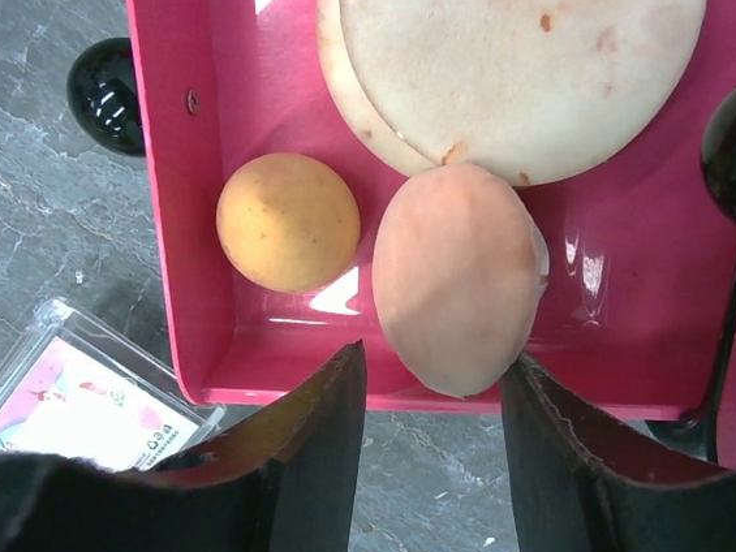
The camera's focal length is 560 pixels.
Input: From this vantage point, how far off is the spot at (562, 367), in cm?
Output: 17.9 cm
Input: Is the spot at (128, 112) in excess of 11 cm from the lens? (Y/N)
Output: Y
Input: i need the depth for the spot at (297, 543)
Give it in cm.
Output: 7.6 cm
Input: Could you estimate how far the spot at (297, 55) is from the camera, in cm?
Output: 17.3 cm
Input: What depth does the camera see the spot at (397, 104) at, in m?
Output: 0.144 m
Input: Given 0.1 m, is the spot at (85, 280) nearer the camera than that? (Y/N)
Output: N
